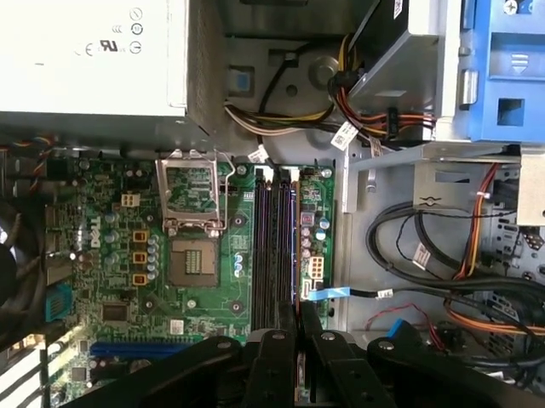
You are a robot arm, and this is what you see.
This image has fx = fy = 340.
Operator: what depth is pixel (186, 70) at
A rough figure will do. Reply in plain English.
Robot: That's 14 centimetres.
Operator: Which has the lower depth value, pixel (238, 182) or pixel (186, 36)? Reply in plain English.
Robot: Looks like pixel (186, 36).
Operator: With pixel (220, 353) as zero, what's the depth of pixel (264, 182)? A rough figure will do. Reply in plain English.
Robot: Just about 18 centimetres.
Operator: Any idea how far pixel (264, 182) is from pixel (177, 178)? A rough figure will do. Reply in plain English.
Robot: Straight line: 7 centimetres.
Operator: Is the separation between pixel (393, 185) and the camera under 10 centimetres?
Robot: no
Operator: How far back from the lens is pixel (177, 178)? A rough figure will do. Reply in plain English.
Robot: The camera is 28 centimetres from pixel (177, 178).
